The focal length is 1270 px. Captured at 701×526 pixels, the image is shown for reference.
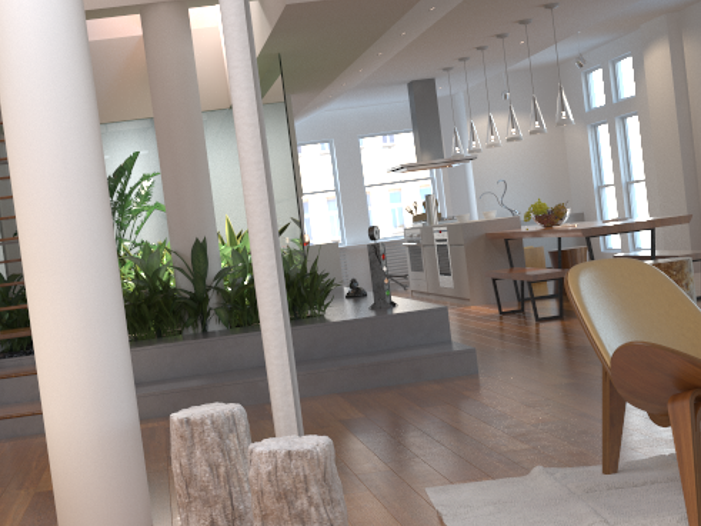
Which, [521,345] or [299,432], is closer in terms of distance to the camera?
[299,432]

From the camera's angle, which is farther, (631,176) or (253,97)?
(631,176)

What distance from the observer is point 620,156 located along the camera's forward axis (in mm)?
15564

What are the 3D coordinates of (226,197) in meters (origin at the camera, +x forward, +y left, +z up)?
(12.81, 1.26, 0.66)

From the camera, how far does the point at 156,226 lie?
12703mm

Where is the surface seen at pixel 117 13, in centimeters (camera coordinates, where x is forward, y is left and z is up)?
(856, 158, 169)

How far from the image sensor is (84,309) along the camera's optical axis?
420 centimetres

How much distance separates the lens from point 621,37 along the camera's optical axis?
15041 mm

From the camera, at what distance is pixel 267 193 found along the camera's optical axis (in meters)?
4.56

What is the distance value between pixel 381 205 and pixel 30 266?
1354cm

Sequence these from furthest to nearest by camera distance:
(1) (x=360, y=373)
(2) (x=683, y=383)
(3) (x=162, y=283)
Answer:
1. (3) (x=162, y=283)
2. (1) (x=360, y=373)
3. (2) (x=683, y=383)

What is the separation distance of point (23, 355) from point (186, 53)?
2.32m

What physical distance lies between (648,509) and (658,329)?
0.67 meters

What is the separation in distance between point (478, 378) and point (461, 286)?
5.80 m

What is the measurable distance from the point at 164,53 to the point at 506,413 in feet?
12.4

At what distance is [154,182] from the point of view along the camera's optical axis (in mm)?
12697

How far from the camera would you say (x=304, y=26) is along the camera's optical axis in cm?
827

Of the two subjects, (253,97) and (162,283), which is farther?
(162,283)

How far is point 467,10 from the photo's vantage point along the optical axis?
1026 centimetres

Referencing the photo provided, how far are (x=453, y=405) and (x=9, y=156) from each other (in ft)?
9.52

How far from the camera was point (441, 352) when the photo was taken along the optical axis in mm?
7455

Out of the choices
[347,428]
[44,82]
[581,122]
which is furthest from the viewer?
[581,122]

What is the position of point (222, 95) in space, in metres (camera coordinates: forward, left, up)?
(12.71, 1.29, 1.68)
